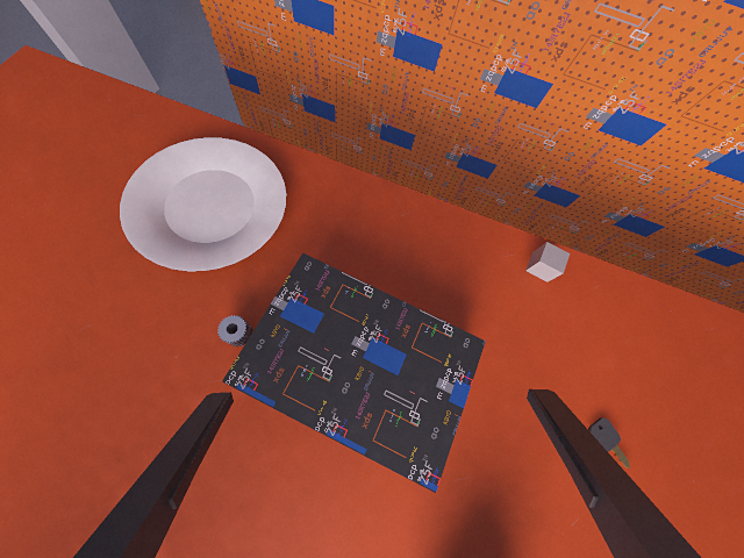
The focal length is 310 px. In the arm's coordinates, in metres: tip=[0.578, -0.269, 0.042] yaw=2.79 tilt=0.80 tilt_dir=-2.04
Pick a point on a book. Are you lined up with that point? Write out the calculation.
Book: pixel (360, 369)
Going straight down, the gripper lands at: (357, 395)
Error right in the picture ≈ 0.003 m
Error up in the picture ≈ 0.019 m
Picture right, in the arm's axes = (cos(yaw), sin(yaw)) = (cos(2.79), sin(2.79)) = (-0.939, 0.344)
Picture up, in the arm's axes = (-sin(yaw), cos(yaw)) = (-0.344, -0.939)
Move = error right × picture right + error up × picture up = 0.003 × (-0.939, 0.344) + 0.019 × (-0.344, -0.939) = (-0.009, -0.017) m
New position = tip + move = (0.578, -0.269) + (-0.009, -0.017) = (0.569, -0.286) m
Length of the move = √((-0.009)² + (-0.017)²) = 0.019 m
Lined up (within 0.02 m)? 0.019 < 0.02, so yes
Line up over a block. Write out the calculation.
Block: pixel (548, 262)
Going straight down, the gripper lands at: (357, 395)
Error right in the picture ≈ 0.185 m
Error up in the picture ≈ 0.120 m
Picture right, in the arm's axes = (cos(yaw), sin(yaw)) = (cos(2.79), sin(2.79)) = (-0.939, 0.344)
Picture up, in the arm's axes = (-sin(yaw), cos(yaw)) = (-0.344, -0.939)
Move = error right × picture right + error up × picture up = 0.185 × (-0.939, 0.344) + 0.120 × (-0.344, -0.939) = (-0.215, -0.049) m
New position = tip + move = (0.578, -0.269) + (-0.215, -0.049) = (0.363, -0.318) m
Length of the move = √((-0.215)² + (-0.049)²) = 0.221 m
Lined up before moving (within 0.02 m)? 0.221 ≥ 0.02, so no
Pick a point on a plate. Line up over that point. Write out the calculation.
Plate: pixel (202, 204)
Going straight down, the gripper lands at: (357, 395)
Error right in the picture ≈ -0.152 m
Error up in the picture ≈ 0.180 m
Picture right, in the arm's axes = (cos(yaw), sin(yaw)) = (cos(2.79), sin(2.79)) = (-0.939, 0.344)
Picture up, in the arm's axes = (-sin(yaw), cos(yaw)) = (-0.344, -0.939)
Move = error right × picture right + error up × picture up = -0.152 × (-0.939, 0.344) + 0.180 × (-0.344, -0.939) = (0.081, -0.221) m
New position = tip + move = (0.578, -0.269) + (0.081, -0.221) = (0.659, -0.490) m
Length of the move = √(0.081² + (-0.221)²) = 0.235 m
Lined up before moving (within 0.02 m)? 0.235 ≥ 0.02, so no
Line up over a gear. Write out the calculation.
Gear: pixel (231, 328)
Going straight down, the gripper lands at: (357, 395)
Error right in the picture ≈ -0.105 m
Error up in the picture ≈ 0.055 m
Picture right, in the arm's axes = (cos(yaw), sin(yaw)) = (cos(2.79), sin(2.79)) = (-0.939, 0.344)
Picture up, in the arm's axes = (-sin(yaw), cos(yaw)) = (-0.344, -0.939)
Move = error right × picture right + error up × picture up = -0.105 × (-0.939, 0.344) + 0.055 × (-0.344, -0.939) = (0.080, -0.088) m
New position = tip + move = (0.578, -0.269) + (0.080, -0.088) = (0.658, -0.357) m
Length of the move = √(0.080² + (-0.088)²) = 0.119 m
Lined up before moving (within 0.02 m)? 0.119 ≥ 0.02, so no
